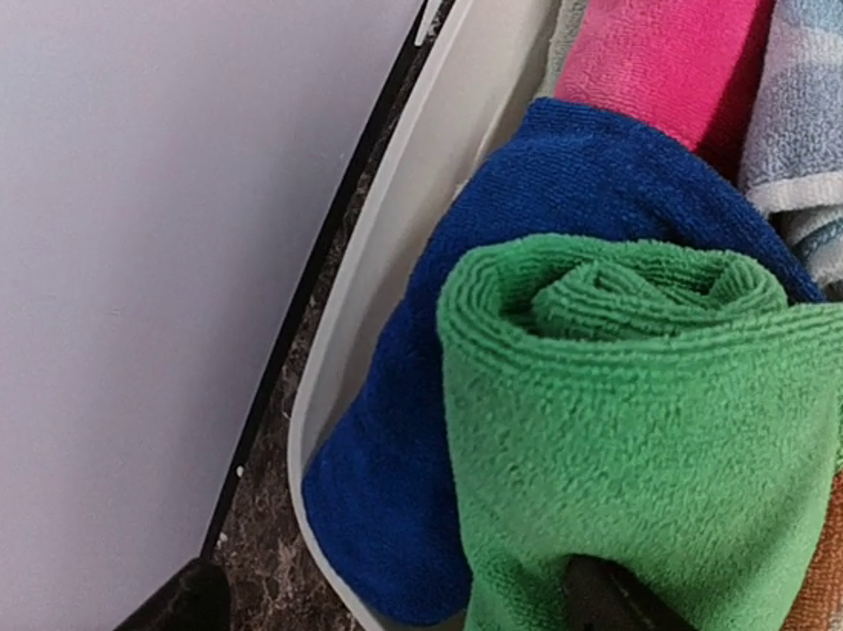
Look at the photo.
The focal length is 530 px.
If you want to line up with the green towel at x=653, y=418, is it a left or a right move?
A. right B. left
A
At what distance from the camera does the green towel at x=653, y=418 appear?
A. 5.3 inches B. 11.3 inches C. 2.5 inches
C
